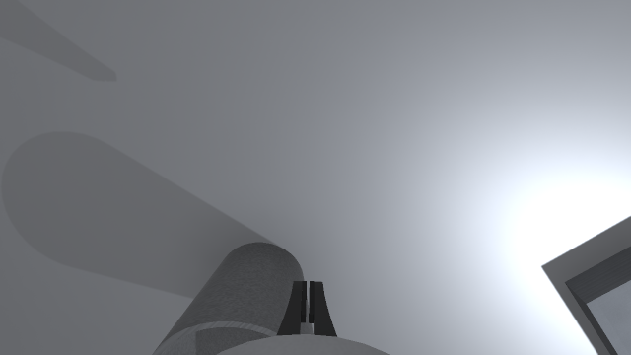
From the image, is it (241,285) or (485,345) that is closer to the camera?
(241,285)

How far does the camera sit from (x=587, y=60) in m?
0.217

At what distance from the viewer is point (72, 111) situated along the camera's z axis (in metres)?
0.229

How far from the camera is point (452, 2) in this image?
208 millimetres

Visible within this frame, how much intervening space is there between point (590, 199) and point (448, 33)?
0.454 ft

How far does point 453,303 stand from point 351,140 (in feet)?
0.447

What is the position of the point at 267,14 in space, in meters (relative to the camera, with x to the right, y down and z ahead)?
(-0.026, -0.087, 0.211)

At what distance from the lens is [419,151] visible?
235 millimetres

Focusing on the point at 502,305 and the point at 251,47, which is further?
the point at 502,305

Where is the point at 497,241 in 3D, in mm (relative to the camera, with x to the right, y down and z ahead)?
(118, 41, 254)

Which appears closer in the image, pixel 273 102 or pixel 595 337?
pixel 273 102

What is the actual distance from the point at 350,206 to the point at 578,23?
0.160 metres

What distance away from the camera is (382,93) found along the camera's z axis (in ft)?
0.734

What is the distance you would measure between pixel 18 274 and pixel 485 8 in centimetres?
33.6

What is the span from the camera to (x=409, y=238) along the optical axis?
254 millimetres

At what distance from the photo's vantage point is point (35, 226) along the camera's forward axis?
254mm

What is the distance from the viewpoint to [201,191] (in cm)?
24.5

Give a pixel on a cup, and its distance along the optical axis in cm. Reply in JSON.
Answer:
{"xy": [238, 302], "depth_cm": 18.2}
